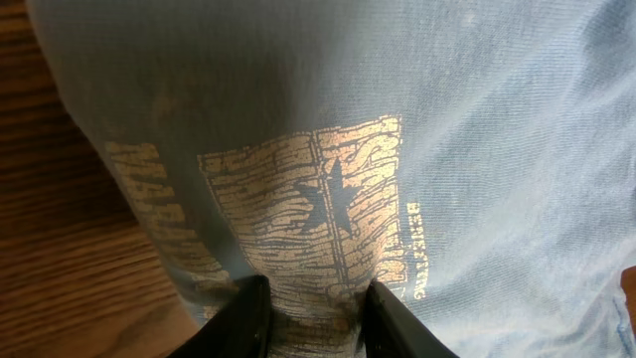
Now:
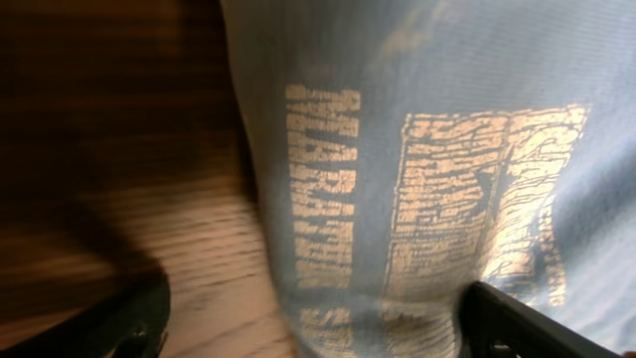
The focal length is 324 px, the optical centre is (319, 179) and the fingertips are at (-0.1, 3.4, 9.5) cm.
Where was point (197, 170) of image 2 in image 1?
[115, 204]
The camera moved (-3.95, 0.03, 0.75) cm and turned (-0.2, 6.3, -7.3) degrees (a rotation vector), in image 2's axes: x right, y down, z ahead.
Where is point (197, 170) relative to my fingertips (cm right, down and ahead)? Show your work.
Same point in image 1: (115, 204)
Lens distortion: small
Corrected for the turn = (115, 204) rotated by (0.2, -6.3, 7.3) degrees = (60, 174)
Parallax in x = 60 - 197 = -137 px
Pixels from centre = 60 - 319 = -259 px
Depth = (focal length * move right - pixels from centre * move ahead) / parallax = (324 * (-3.95) - (-259) * 0.75) / (-137) = (-1279.8 - (-194.25)) / (-137) = -1085.55 / (-137) = 7.9 cm
Right of the camera = (x - centre x) * depth / focal length = (197 - 319) * 7.9 / 324 = -3.0 cm
Down from the camera = (y - centre y) * depth / focal length = (170 - 179) * 7.9 / 324 = -0.2 cm
Offset = (right, down, depth) - fingertips = (-3.0, -0.2, 7.9) - (-0.1, 3.4, 9.5) = (-2.9, -3.6, -1.6) cm
Would closing now pinch that exact spot? no
